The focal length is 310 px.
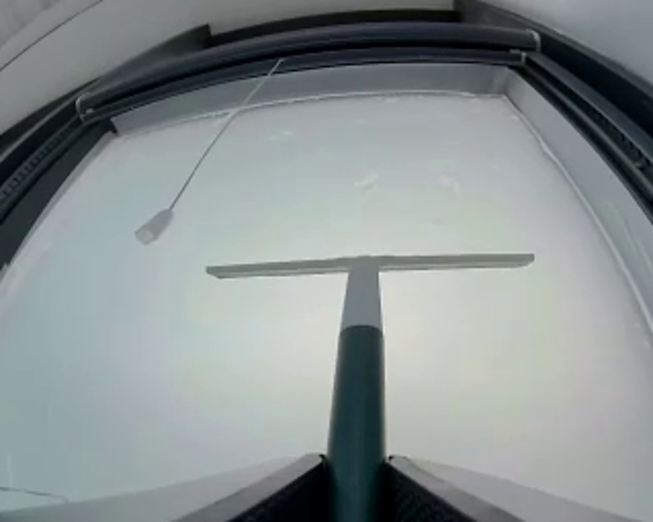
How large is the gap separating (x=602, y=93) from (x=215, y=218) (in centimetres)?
45.4

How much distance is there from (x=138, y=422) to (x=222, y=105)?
515 mm

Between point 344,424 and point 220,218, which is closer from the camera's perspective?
point 344,424

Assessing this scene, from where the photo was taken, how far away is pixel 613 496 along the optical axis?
0.333 ft

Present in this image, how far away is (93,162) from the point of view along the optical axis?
0.531m

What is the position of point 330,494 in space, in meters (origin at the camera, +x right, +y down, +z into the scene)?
(0.000, 0.078, 0.087)

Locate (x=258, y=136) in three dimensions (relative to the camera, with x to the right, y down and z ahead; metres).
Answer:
(-0.098, -0.181, 0.446)

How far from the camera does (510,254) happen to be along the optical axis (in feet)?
0.748

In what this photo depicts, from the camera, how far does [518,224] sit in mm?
256

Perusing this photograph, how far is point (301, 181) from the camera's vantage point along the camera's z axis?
0.344m

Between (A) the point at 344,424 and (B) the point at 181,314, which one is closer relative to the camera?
(A) the point at 344,424

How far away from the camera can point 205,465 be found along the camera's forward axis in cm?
16.0

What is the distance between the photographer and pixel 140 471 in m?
0.161

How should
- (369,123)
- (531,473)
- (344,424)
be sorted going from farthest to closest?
(369,123) > (531,473) > (344,424)

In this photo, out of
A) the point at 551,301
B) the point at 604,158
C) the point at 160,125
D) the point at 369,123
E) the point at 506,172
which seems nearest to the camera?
the point at 551,301

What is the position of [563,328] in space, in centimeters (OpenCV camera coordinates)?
(16.9, 4.4, 18.1)

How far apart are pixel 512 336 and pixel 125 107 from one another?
0.675 metres

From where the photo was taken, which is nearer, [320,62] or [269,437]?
[269,437]

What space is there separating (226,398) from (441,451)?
0.457 ft

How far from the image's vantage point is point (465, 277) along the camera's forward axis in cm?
22.4

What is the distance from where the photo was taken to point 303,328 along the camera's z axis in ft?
0.709

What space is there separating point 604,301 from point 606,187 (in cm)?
12.2

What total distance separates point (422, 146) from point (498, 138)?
0.351 ft
